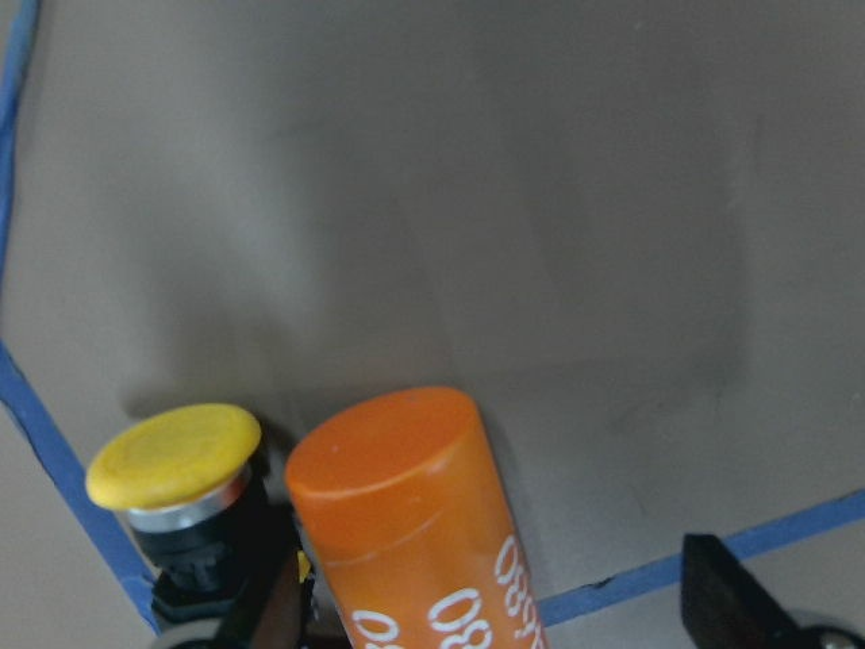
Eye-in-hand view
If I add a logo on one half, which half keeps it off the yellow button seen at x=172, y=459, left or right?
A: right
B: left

A

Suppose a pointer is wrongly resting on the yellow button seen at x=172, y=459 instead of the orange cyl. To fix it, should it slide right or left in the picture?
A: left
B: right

B

